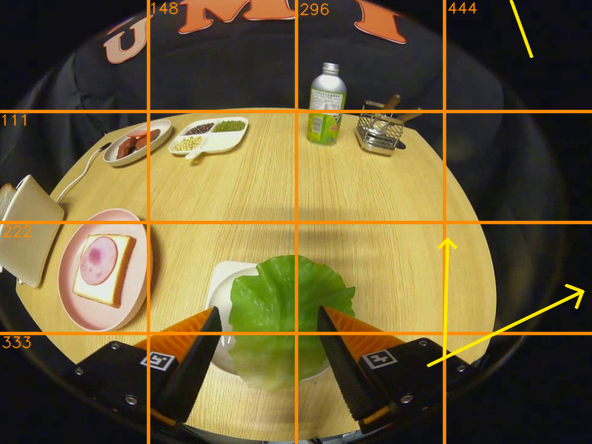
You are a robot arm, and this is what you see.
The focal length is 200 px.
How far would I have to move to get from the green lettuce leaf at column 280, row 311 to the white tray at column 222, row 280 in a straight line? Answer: 8.6 cm
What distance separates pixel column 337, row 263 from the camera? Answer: 23.4 cm
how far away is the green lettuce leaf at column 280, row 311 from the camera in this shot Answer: 13.6 cm
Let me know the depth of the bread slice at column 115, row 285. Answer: 16.5 cm
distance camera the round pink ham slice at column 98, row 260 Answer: 16.9 cm
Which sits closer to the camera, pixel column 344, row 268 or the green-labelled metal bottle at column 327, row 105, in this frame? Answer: pixel column 344, row 268
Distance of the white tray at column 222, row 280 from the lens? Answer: 19.3 cm
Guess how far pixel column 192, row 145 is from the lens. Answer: 34.5 cm
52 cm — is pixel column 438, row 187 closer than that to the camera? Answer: yes
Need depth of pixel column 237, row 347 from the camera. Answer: 12.3 cm
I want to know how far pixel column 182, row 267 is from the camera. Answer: 21.3 cm
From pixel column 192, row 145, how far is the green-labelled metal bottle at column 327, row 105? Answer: 27.4 cm
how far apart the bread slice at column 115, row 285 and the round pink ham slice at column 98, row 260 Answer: 5.2 cm
